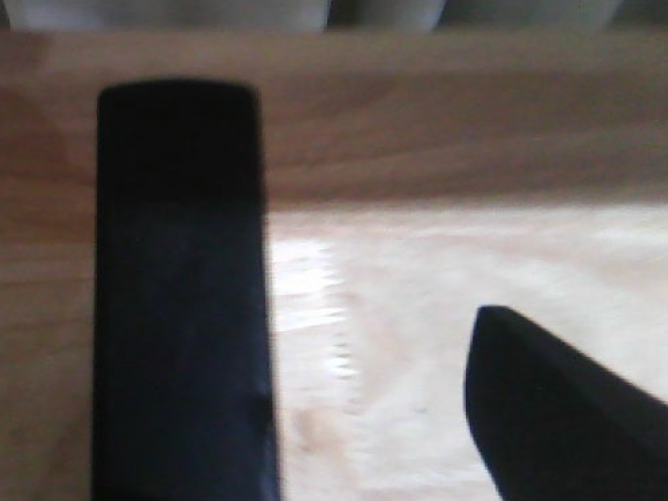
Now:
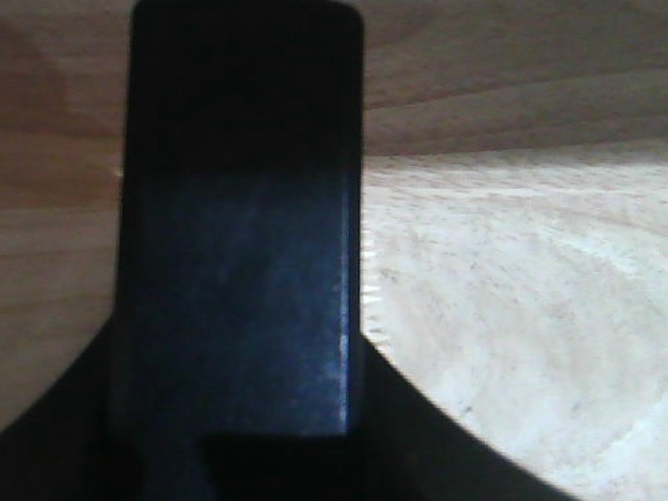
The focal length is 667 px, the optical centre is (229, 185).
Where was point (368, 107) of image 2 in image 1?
[338, 160]
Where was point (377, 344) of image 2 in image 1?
[342, 356]
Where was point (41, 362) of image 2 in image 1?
[60, 370]
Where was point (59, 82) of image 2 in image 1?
[78, 141]
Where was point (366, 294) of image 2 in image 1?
[334, 315]
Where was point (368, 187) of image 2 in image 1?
[337, 227]
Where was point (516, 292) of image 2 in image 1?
[462, 313]
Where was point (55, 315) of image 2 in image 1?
[72, 332]
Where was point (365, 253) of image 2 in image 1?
[332, 281]
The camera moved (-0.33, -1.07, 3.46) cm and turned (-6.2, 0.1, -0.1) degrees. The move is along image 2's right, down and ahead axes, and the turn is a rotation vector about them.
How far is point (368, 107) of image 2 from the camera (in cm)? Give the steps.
Same point in image 1: (338, 160)
Lens distortion: small
With the camera's turn undone = (338, 160) rotated by (6.2, -0.1, 0.1) degrees = (338, 87)
Disparity in x = 338 − 368 = -30 px
Pixels from centre = 338 − 229 = 109 px
Depth = (focal length × move right − pixels from centre × move ahead) / disparity = (667 × (-0.33) − 109 × 3.46) / (-30) = (-220.11 − 377.14) / (-30) = -597.25 / (-30) = 19.9 cm
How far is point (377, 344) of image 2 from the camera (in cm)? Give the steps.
Same point in image 1: (342, 356)
Lens distortion: small
With the camera's turn undone = (342, 356) rotated by (6.2, -0.1, 0.1) degrees = (338, 281)
Disparity in y = 281 − 344 = -63 px
Pixels from centre = 281 − 185 = 96 px
Depth = (focal length × move down − pixels from centre × move ahead) / disparity = (667 × (-1.07) − 96 × 3.46) / (-63) = (-713.69 − 332.16) / (-63) = -1045.85 / (-63) = 16.6 cm
